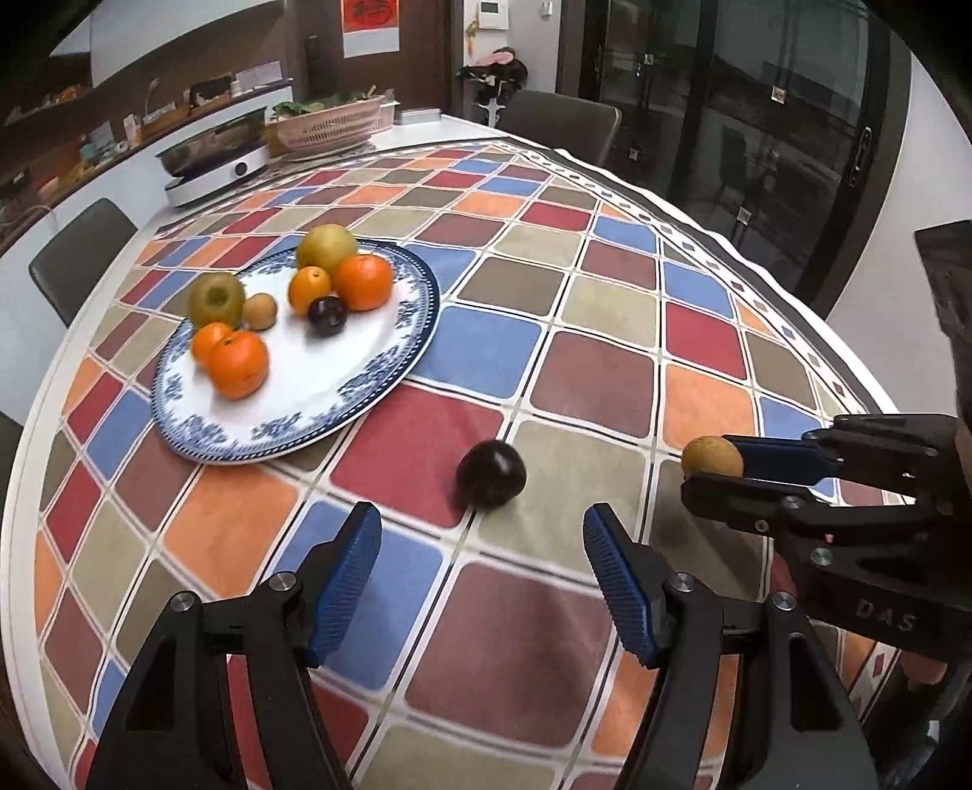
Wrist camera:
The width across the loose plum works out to 2.8 cm.
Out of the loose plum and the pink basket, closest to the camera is the loose plum.
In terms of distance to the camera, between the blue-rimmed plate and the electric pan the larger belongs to the electric pan.
